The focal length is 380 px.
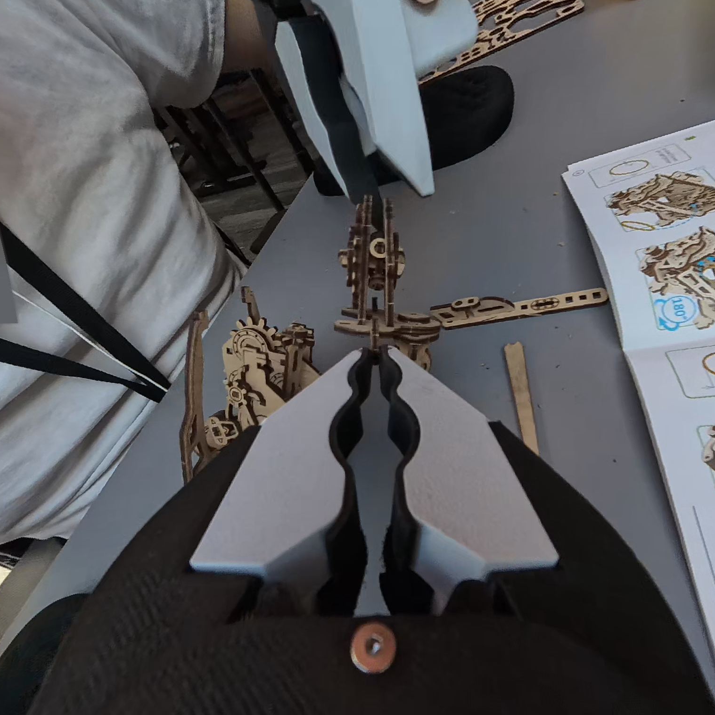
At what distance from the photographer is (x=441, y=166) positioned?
1.037 ft

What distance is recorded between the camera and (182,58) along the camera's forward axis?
35.8cm

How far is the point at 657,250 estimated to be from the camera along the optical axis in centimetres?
16.6

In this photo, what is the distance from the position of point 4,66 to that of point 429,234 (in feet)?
0.932

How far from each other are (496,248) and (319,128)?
0.401 ft

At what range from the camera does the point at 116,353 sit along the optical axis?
11.67 inches

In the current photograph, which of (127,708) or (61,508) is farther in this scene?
(61,508)

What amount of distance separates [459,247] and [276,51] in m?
0.141

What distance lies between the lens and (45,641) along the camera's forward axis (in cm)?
18.5

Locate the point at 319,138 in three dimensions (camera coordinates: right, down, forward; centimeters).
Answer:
(-1.6, -10.2, 18.8)

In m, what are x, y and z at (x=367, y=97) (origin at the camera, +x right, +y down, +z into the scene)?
(0.005, -0.090, 0.140)

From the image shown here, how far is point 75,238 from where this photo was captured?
0.938 ft

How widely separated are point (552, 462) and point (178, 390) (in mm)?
260

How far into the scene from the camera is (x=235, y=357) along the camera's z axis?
0.622 ft

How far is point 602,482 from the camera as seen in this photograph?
5.36 inches

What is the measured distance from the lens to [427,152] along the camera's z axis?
5.64 inches

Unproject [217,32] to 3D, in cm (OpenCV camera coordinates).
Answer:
(-11.7, -27.8, 35.8)

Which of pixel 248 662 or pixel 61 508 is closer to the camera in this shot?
pixel 248 662
